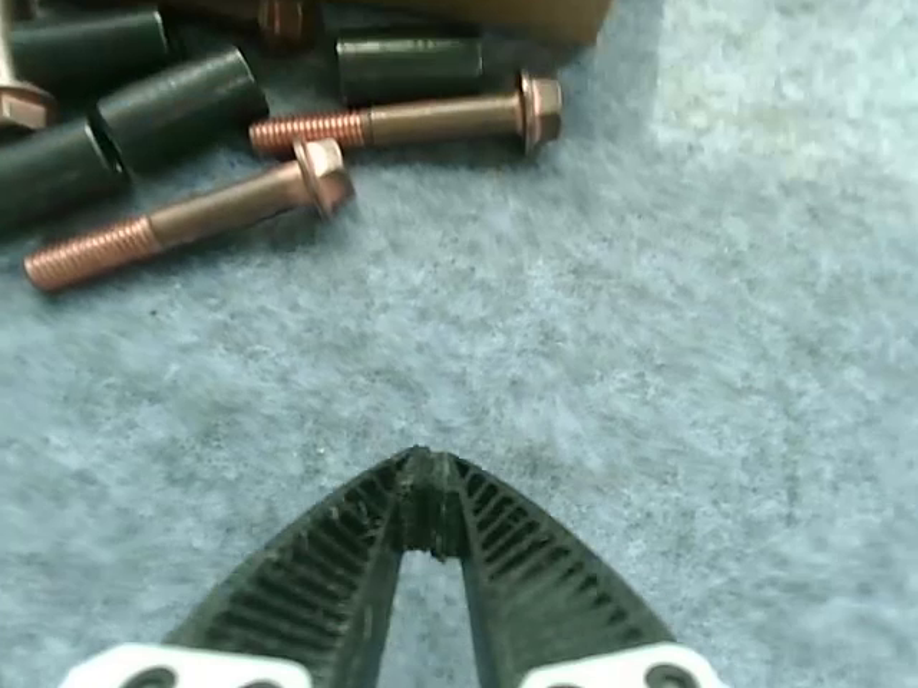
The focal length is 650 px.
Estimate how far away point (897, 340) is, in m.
0.161
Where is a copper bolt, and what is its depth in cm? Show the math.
Location: (317, 179)
Edges: (26, 258), (344, 170)
Size in the image = sqrt((344 - 26)^2 + (258 - 170)^2) = 330 px
Physical size ≈ 7.3 cm
Depth = focal length * physical size / size in the image = 650 * 7.3 / 330 = 14.4 cm
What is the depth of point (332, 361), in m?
0.149
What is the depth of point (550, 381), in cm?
15.2
